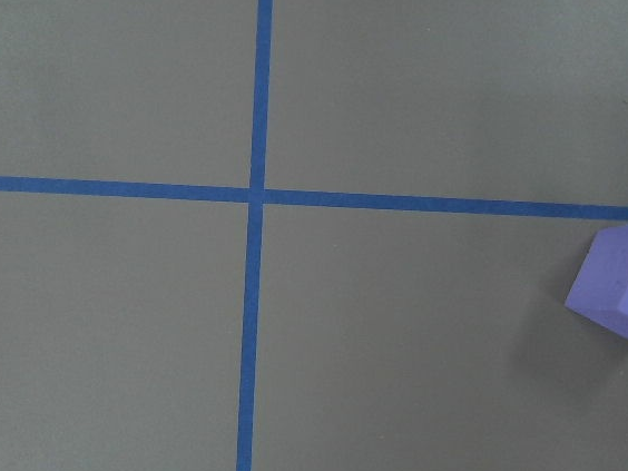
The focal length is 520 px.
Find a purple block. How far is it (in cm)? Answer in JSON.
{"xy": [615, 291], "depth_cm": 30.7}
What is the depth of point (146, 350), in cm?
35.1
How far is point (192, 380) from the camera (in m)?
0.352
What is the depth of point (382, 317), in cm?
35.6
